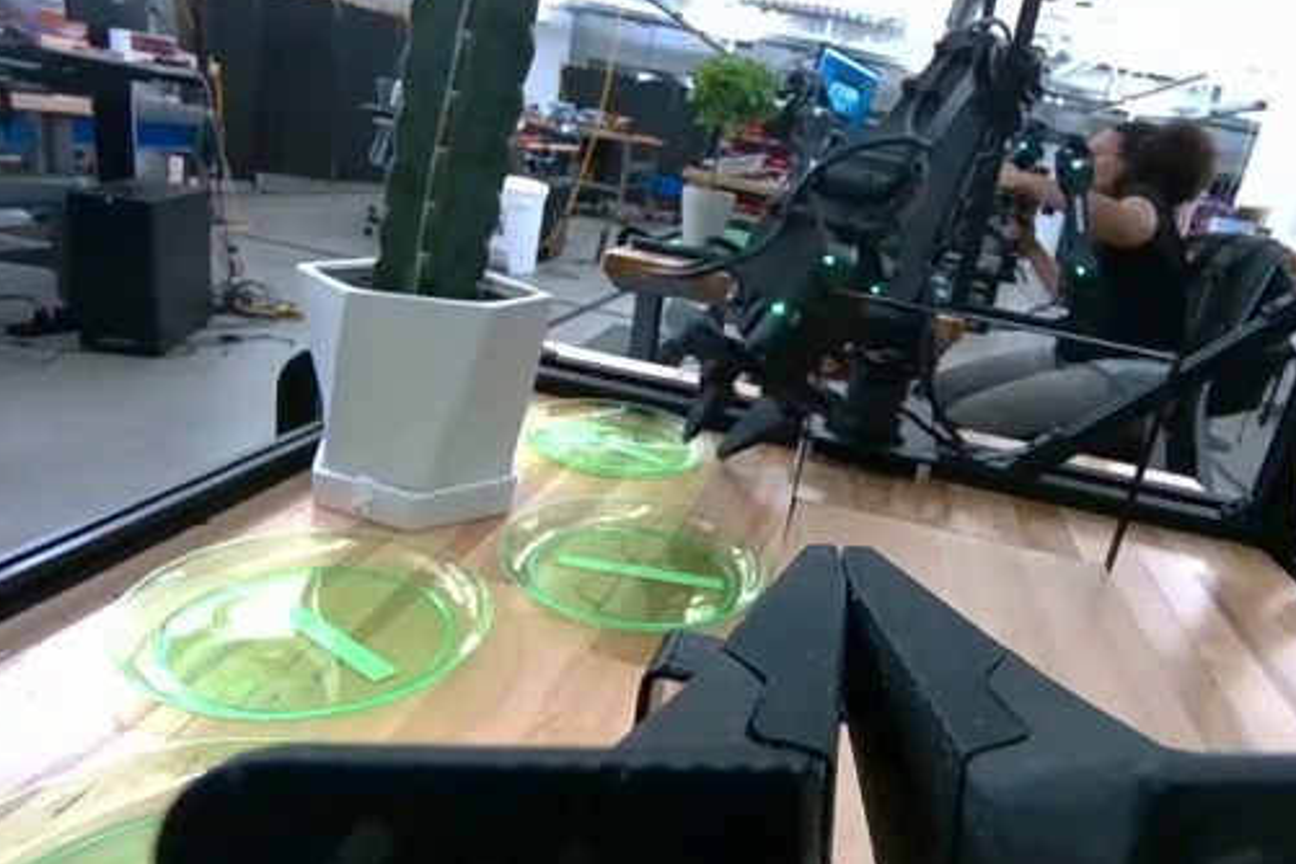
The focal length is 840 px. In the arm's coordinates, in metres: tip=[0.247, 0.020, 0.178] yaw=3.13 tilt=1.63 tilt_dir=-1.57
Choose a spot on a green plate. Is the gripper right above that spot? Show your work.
Green plate: at (296, 624)
Spot straight below the gripper: below the picture
Error right in the picture ≈ -0.212 m
Error up in the picture ≈ 0.258 m
Picture right, in the arm's axes = (cos(yaw), sin(yaw)) = (cos(3.13), sin(3.13)) = (-1.000, 0.012)
Picture up, in the arm's axes = (-sin(yaw), cos(yaw)) = (-0.012, -1.000)
Move = error right · picture right + error up · picture up = -0.212 · (-1.000, 0.012) + 0.258 · (-0.012, -1.000) = (0.209, -0.261) m
Target = tip + move = (0.247, 0.020) + (0.209, -0.261) = (0.456, -0.241) m
Distance to move = √(0.209² + (-0.261)²) = 0.334 m
Lined up (within 0.02 m)? 0.334 ≥ 0.02, so no
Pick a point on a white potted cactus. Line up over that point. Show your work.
White potted cactus: at (422, 324)
Spot straight below the gripper: below the picture
Error right in the picture ≈ -0.199 m
Error up in the picture ≈ 0.363 m
Picture right, in the arm's axes = (cos(yaw), sin(yaw)) = (cos(3.13), sin(3.13)) = (-1.000, 0.012)
Picture up, in the arm's axes = (-sin(yaw), cos(yaw)) = (-0.012, -1.000)
Move = error right · picture right + error up · picture up = -0.199 · (-1.000, 0.012) + 0.363 · (-0.012, -1.000) = (0.195, -0.365) m
Target = tip + move = (0.247, 0.020) + (0.195, -0.365) = (0.442, -0.345) m
Distance to move = √(0.195² + (-0.365)²) = 0.414 m
Lined up to begin with (within 0.02 m)? 0.414 ≥ 0.02, so no
